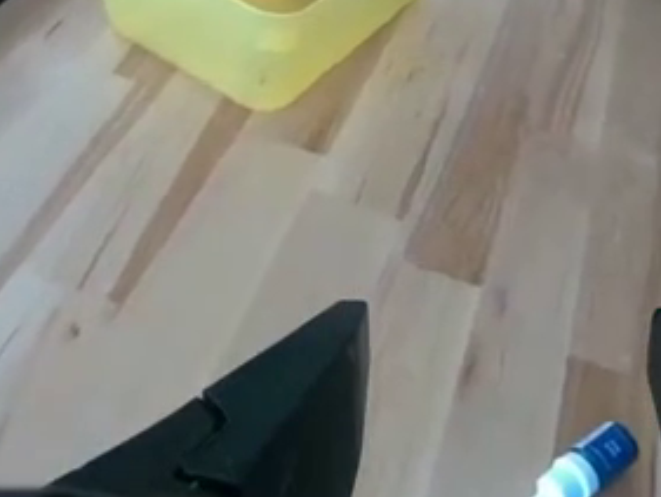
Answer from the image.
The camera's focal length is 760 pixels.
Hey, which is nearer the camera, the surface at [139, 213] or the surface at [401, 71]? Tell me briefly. The surface at [139, 213], it seems.
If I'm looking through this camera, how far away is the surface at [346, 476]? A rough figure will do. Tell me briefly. Roughly 93 mm from the viewpoint.
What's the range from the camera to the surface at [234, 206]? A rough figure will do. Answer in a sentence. The surface at [234, 206] sits about 355 mm away.
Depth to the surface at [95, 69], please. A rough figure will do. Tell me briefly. Roughly 396 mm.
